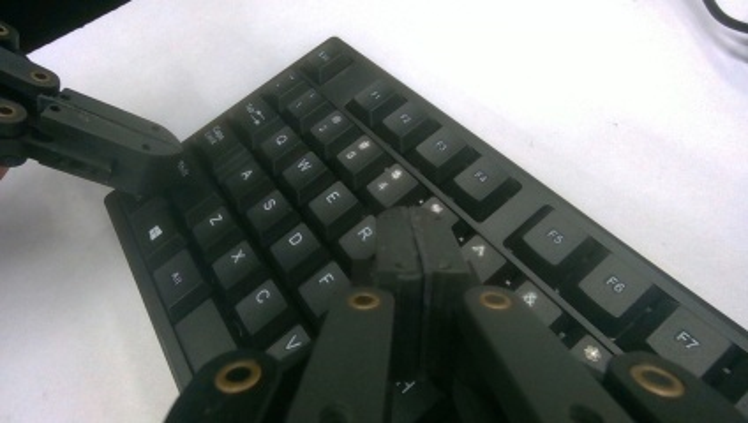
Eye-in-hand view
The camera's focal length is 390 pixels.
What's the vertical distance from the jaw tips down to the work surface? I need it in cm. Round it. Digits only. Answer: 3
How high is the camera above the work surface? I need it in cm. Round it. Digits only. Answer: 13
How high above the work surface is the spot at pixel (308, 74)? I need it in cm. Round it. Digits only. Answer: 2
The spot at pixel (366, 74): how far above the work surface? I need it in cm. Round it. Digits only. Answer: 2
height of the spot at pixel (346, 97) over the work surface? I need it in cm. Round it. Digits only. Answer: 2
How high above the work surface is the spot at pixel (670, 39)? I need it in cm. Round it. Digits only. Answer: 0
